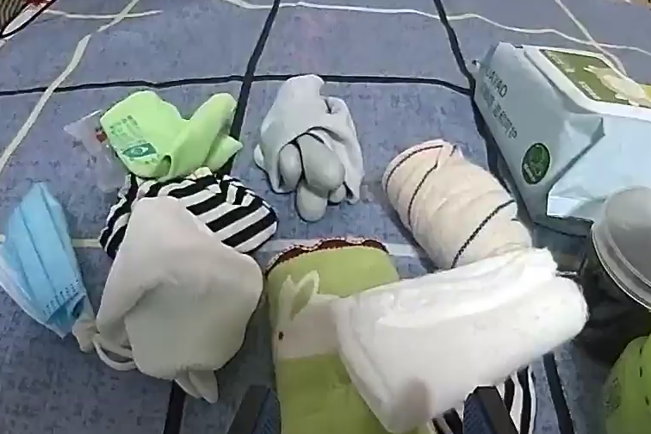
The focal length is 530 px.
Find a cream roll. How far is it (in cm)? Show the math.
Location: (455, 201)
Opposite edges: (414, 239), (494, 176)
Apparent size = √((494 − 414)² + (239 − 176)²) = 102 px
Physical size ≈ 4.9 cm
Depth = focal length × physical size ÷ apparent size = 530 × 4.9 ÷ 102 = 25.5 cm
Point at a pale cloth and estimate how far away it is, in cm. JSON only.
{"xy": [176, 292], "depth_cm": 19.0}
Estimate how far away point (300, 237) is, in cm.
26.7
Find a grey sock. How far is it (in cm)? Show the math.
Location: (309, 145)
Opposite edges: (260, 169), (355, 125)
Apparent size = √((355 − 260)² + (169 − 125)²) = 105 px
Physical size ≈ 5.5 cm
Depth = focal length × physical size ÷ apparent size = 530 × 5.5 ÷ 105 = 27.8 cm
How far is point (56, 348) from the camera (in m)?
0.213
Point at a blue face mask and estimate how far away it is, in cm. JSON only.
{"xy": [38, 270], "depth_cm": 20.3}
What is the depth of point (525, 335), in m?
0.188
